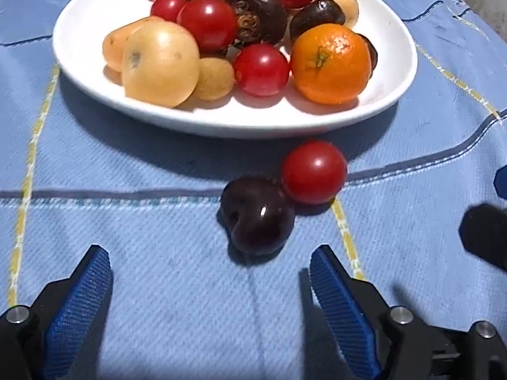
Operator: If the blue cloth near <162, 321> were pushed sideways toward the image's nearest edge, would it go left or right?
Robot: left
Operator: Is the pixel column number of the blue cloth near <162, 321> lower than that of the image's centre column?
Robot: yes
